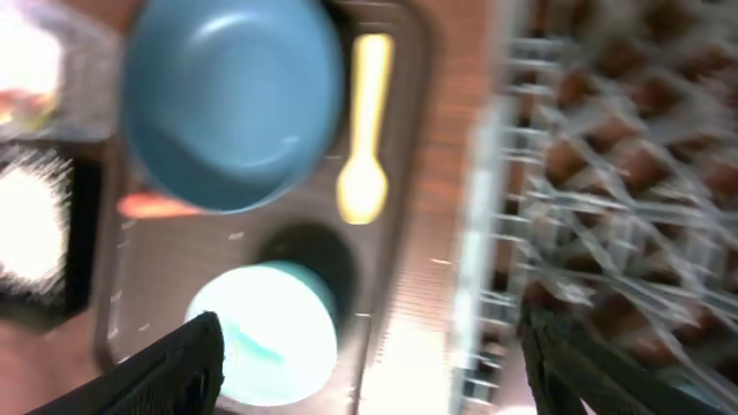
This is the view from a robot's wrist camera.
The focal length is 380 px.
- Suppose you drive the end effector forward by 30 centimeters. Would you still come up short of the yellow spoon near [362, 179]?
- no
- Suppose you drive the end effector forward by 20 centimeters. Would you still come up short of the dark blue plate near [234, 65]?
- yes
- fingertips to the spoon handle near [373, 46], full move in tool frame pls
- right 0.5 centimeters, up 6.2 centimeters and forward 27.0 centimeters
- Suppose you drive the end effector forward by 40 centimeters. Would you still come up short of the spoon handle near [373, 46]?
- no
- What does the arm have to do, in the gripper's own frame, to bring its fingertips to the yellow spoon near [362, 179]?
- left 0.4 centimeters, down 4.2 centimeters and forward 23.0 centimeters
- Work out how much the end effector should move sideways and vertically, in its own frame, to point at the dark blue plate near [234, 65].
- left 12.4 centimeters and up 4.6 centimeters
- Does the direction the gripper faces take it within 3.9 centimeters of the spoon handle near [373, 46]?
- no
